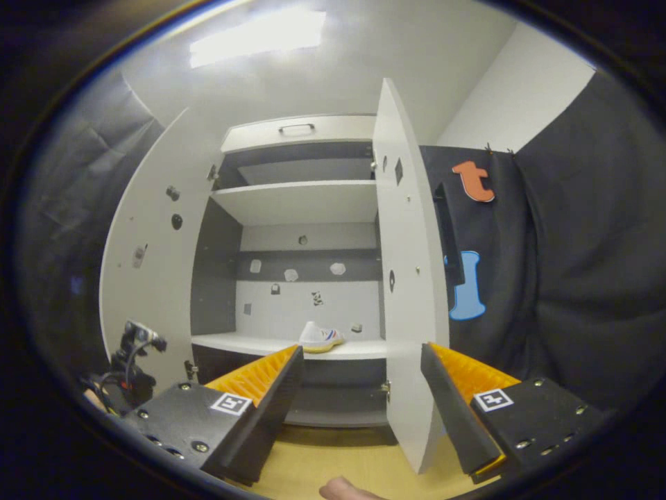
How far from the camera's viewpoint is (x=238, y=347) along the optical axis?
41.4 cm

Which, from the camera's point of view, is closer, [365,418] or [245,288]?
[365,418]

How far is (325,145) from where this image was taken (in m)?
0.61

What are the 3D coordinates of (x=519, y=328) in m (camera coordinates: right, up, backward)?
(0.800, -0.393, -0.654)

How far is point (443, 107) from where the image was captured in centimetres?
152.4

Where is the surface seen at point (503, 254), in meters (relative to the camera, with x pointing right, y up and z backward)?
(0.730, -0.017, -0.752)

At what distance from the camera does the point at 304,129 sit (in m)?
0.62

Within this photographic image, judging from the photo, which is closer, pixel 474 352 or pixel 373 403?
pixel 373 403

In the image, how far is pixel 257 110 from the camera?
1636 millimetres

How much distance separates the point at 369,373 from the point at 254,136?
3.093ft

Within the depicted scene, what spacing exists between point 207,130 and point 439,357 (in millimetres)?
734

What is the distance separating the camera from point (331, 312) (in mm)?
700

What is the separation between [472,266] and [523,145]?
944 millimetres

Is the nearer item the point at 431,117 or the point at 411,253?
the point at 411,253

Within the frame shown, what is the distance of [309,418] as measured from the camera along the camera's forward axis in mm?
352

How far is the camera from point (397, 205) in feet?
1.03

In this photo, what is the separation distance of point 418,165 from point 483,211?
2.772 feet

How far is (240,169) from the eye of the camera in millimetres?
712

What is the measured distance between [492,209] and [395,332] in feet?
2.92

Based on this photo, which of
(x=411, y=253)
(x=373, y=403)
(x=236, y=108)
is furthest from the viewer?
(x=236, y=108)

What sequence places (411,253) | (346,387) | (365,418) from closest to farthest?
1. (411,253)
2. (365,418)
3. (346,387)

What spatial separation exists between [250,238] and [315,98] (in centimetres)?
166.8

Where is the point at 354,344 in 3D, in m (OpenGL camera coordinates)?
(0.050, -0.272, -0.518)
